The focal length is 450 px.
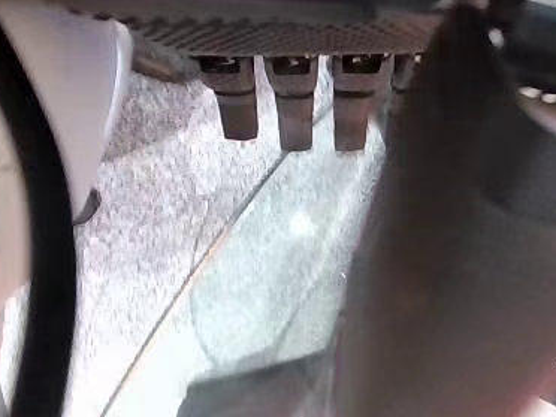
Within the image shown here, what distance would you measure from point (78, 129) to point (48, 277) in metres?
0.035

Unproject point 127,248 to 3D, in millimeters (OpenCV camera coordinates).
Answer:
(-215, 57, 680)

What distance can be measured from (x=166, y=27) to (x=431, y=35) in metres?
0.041

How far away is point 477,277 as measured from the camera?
0.065 m

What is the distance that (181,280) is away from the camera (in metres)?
0.723

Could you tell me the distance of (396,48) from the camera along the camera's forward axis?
0.244 ft

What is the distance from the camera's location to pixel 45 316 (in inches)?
4.27

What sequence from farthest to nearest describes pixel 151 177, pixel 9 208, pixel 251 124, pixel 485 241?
1. pixel 151 177
2. pixel 251 124
3. pixel 9 208
4. pixel 485 241

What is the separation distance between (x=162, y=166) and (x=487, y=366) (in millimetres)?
630

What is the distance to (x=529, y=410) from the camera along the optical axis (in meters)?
0.077

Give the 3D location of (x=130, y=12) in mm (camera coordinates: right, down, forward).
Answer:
(-22, -29, 66)

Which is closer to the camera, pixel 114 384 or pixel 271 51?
pixel 271 51

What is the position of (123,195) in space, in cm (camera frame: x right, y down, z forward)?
(-21.6, -2.0, 65.5)

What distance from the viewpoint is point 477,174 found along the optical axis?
5.7 centimetres

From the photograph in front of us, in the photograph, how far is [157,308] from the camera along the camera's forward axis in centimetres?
72.0

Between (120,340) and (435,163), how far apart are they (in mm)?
726

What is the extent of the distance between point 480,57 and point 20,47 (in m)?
0.080

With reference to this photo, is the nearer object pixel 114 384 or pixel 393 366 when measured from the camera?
pixel 393 366

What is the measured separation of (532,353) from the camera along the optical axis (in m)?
0.070

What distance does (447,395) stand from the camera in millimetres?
79

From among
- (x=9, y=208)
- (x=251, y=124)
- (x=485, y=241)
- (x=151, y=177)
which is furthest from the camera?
(x=151, y=177)

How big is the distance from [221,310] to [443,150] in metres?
0.679

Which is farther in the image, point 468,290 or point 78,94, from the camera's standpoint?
point 78,94
